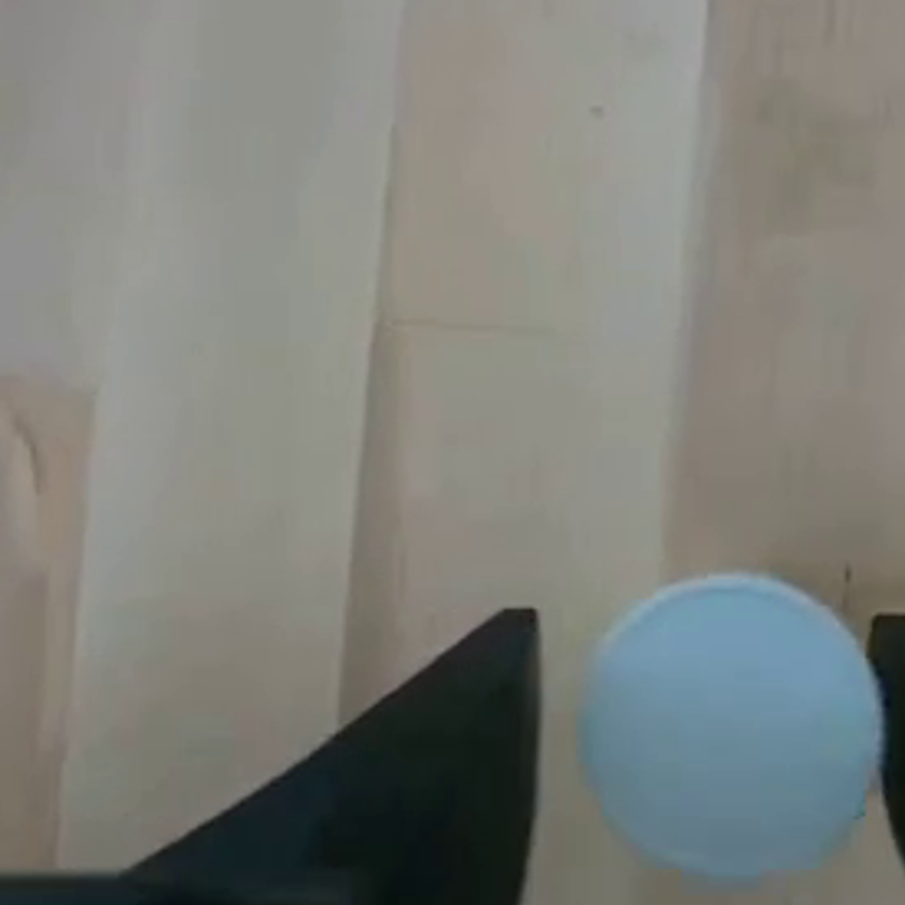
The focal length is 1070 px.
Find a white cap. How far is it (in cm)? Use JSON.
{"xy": [732, 728], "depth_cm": 9.4}
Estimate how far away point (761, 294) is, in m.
0.152
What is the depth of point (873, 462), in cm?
15.0
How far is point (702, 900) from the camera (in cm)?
15.1
